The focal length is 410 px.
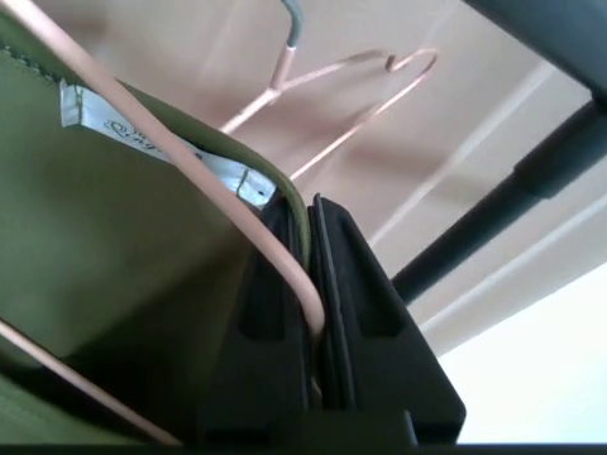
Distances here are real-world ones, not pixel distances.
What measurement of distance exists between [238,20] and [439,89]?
206mm

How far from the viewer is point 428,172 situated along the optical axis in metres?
0.515

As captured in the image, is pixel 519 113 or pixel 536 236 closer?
pixel 519 113

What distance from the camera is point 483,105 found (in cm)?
44.4

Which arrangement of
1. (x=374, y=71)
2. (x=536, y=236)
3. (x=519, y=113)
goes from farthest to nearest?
(x=536, y=236)
(x=519, y=113)
(x=374, y=71)

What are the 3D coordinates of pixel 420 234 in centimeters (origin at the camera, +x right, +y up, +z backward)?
(17.7, -1.1, -64.6)

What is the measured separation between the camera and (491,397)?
3.507ft

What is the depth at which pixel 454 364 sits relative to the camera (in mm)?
1122

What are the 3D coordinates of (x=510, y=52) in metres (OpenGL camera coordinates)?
(0.187, 0.159, -0.387)

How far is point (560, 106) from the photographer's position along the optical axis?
0.498m

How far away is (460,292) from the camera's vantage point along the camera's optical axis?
87.4cm

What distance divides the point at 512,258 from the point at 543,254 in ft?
0.193

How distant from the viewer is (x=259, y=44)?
290 mm

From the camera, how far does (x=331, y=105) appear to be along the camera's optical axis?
36.2cm

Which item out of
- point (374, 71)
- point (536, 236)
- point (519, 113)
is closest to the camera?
point (374, 71)

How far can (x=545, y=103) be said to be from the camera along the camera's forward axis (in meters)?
0.482

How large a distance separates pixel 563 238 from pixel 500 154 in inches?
13.54

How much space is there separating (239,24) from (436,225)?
46.3cm

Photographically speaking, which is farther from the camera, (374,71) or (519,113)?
(519,113)

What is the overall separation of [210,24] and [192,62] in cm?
3.1

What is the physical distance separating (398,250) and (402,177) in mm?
188

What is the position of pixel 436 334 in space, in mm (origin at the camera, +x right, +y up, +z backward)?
(324, -262, -1034)
